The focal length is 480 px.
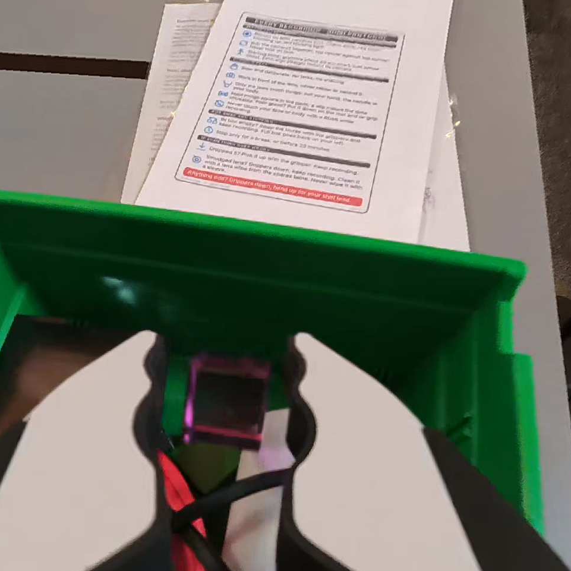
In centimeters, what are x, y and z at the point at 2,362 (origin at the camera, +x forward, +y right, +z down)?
(19.6, -12.7, 3.5)

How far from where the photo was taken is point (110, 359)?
108mm

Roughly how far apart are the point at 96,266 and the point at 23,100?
23.8 cm

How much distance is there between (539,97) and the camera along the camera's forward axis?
5.021 feet

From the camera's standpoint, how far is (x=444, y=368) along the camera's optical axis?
0.204 metres

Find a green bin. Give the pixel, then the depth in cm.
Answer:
[230, 246], 18.4 cm

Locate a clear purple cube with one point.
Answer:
(227,403)

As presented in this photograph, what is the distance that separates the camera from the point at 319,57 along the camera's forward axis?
0.399 m

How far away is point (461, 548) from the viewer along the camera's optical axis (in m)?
0.069

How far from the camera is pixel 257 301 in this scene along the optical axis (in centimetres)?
20.8

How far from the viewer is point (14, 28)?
0.413 m

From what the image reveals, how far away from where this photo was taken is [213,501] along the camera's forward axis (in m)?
0.146

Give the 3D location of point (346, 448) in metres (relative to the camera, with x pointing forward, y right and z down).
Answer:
(0.088, 0.011, 0.031)
